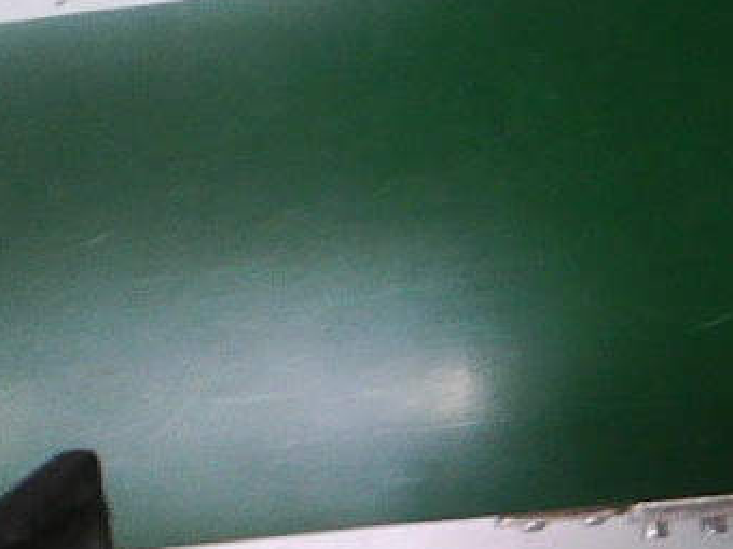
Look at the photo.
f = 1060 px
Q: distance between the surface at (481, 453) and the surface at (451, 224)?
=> About 6.1 cm
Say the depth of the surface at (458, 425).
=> About 27.6 cm
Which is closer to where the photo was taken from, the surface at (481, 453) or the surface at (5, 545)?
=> The surface at (5, 545)
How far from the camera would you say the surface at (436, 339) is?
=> About 28.0 cm
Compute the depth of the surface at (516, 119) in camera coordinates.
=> About 28.4 cm
